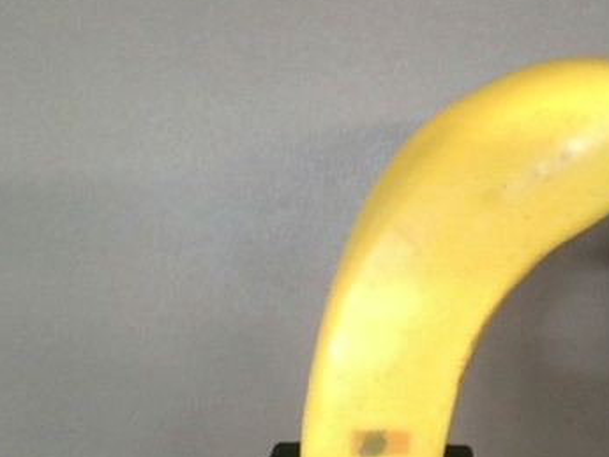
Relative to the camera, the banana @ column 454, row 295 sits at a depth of 13.2 cm.
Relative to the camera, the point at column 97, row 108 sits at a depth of 28.0 cm.
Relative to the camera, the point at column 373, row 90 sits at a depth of 24.1 cm.
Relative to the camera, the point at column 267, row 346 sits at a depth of 26.0 cm.
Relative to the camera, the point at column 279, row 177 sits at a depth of 25.5 cm.
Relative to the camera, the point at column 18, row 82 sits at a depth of 29.2 cm.
